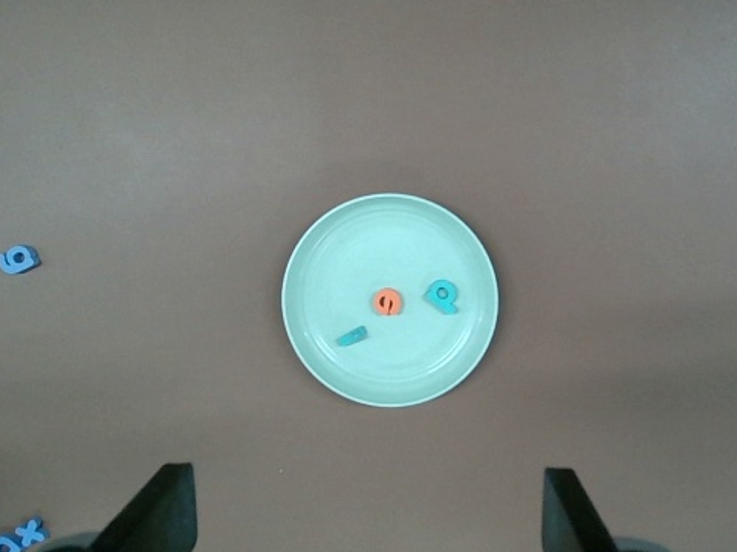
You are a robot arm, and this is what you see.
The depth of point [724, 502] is 56.3 cm.
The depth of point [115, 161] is 57.8 cm.
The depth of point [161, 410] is 60.6 cm.
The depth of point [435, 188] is 55.3 cm.
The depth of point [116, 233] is 58.7 cm.
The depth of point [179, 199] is 57.7 cm.
